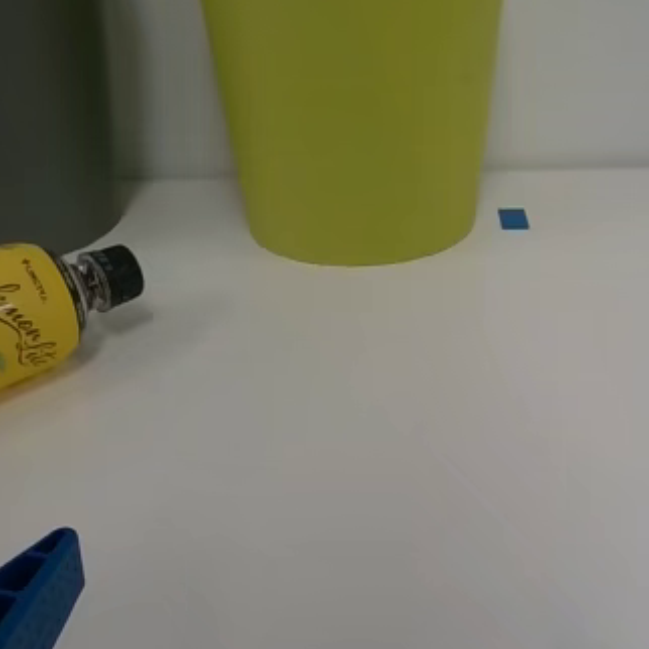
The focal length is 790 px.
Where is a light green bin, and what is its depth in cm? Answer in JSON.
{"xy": [353, 27], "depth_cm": 41.2}
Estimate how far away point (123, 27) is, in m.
0.593
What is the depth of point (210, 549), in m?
0.283
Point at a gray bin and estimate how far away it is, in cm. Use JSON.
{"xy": [1, 73], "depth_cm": 45.4}
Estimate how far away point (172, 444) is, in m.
0.339
